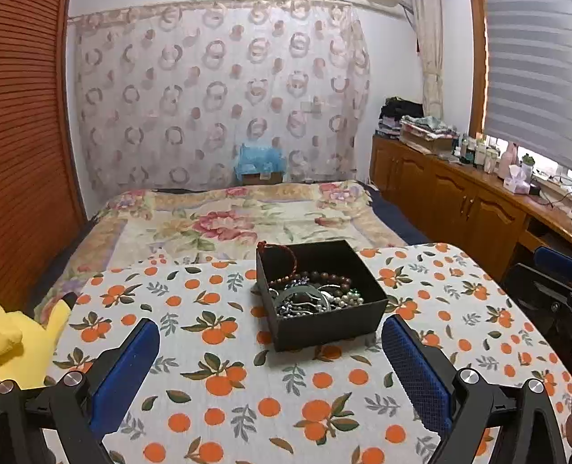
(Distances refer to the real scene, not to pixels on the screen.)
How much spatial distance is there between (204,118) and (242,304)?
1.878m

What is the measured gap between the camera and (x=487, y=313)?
0.334m

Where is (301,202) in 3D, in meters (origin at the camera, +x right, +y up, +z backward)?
(0.078, 0.148, -1.386)

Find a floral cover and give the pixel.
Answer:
(236,219)

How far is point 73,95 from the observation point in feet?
4.775

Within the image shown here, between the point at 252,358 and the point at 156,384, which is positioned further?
the point at 252,358

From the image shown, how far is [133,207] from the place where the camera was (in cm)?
120.2

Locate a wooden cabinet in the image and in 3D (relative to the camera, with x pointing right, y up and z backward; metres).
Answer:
(452, 201), at (1.010, 0.191, -1.457)

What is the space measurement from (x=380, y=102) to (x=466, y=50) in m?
0.920

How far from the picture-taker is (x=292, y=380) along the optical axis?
10.02 inches

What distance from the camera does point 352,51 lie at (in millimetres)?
1835

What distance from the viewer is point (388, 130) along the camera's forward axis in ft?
6.841

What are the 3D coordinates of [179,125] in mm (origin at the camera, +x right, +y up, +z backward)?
(-784, 803, -1843)

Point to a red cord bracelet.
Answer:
(283, 253)

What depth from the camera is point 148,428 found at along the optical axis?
18.6 cm

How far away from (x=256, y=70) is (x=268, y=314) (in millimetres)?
1993

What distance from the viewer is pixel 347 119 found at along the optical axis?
208.4 centimetres

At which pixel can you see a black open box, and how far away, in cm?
[330,329], 28.4 cm

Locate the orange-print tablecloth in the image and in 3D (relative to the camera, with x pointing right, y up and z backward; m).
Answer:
(227, 385), at (-0.058, -0.155, -0.243)

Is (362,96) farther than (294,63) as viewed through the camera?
Yes

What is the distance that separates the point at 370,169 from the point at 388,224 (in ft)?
4.237

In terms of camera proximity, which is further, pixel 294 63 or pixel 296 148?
pixel 296 148
